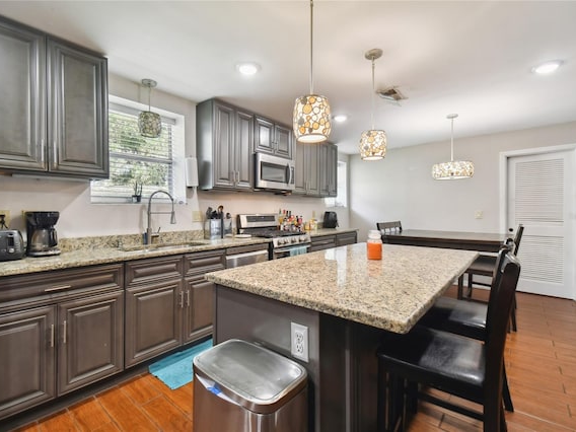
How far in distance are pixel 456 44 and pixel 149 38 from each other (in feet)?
7.02

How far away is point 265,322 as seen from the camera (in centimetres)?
115

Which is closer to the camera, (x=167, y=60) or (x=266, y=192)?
(x=167, y=60)

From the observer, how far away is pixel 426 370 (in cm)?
109

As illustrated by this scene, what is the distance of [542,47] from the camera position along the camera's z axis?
2105mm

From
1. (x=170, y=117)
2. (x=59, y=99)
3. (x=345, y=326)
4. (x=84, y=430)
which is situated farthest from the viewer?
(x=170, y=117)

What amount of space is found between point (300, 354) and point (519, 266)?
82 centimetres

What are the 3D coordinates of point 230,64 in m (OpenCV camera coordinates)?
(-0.46, -1.22, 2.29)

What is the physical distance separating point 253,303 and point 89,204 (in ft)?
6.23

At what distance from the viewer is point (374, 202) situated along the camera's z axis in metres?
5.58

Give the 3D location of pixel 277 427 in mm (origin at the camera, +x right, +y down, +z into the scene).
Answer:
(-32, 620, 837)

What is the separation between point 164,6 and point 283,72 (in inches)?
41.1

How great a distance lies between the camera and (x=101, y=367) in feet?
6.01

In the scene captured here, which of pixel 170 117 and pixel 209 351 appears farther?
pixel 170 117

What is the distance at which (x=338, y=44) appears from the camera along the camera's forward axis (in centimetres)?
202

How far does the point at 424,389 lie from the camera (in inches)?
76.0

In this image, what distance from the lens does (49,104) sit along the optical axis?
1.86 m

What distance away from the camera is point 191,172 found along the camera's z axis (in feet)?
9.52

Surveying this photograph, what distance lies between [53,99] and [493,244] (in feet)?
13.2

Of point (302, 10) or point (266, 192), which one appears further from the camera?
point (266, 192)

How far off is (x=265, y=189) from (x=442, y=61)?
215 centimetres

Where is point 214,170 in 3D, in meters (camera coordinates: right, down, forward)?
(-0.77, -0.47, 2.97)

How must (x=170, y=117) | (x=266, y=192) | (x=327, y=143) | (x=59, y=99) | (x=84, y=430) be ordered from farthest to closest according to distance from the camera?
(x=327, y=143)
(x=266, y=192)
(x=170, y=117)
(x=59, y=99)
(x=84, y=430)
